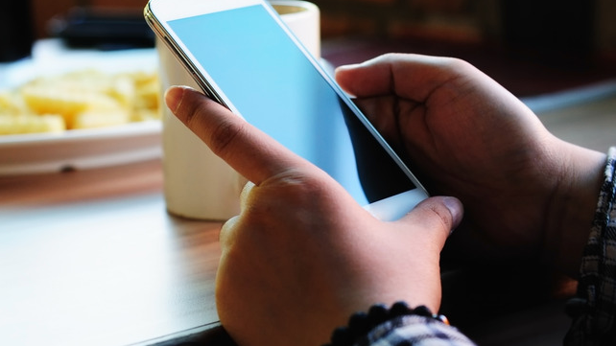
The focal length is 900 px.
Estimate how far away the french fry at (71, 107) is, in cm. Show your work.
Edge pixels: (24, 99), (121, 109)
Actual size: about 8.0 cm
Size in the image = sqrt((121 - 24)^2 + (109 - 99)^2) = 98 px
Distance = focal length * actual size / size in the image = 900 * 8.0 / 98 = 73.5 cm
